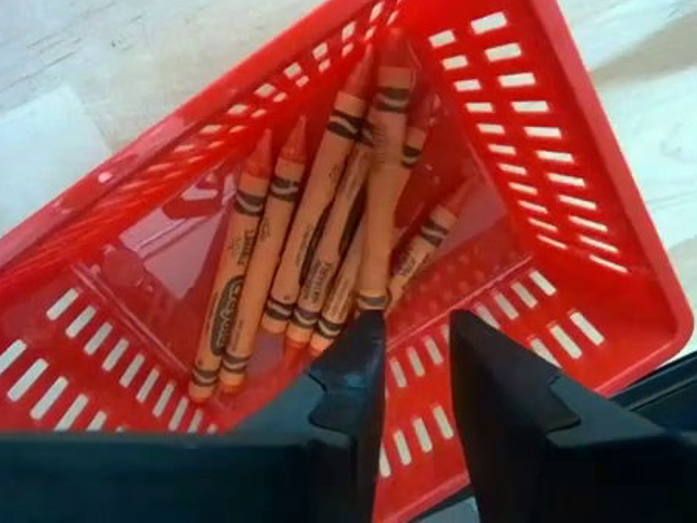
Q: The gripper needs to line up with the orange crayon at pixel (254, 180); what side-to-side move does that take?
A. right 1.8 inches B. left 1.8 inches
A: B. left 1.8 inches
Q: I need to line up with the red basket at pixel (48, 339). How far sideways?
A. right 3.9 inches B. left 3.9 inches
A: B. left 3.9 inches
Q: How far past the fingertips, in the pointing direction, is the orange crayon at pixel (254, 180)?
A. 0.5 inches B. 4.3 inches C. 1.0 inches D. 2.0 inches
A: D. 2.0 inches
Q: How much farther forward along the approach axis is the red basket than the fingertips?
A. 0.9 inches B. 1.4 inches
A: A. 0.9 inches
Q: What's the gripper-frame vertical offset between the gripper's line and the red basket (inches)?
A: Down 0.6 inches
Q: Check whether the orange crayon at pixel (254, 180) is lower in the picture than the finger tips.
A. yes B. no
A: B. no
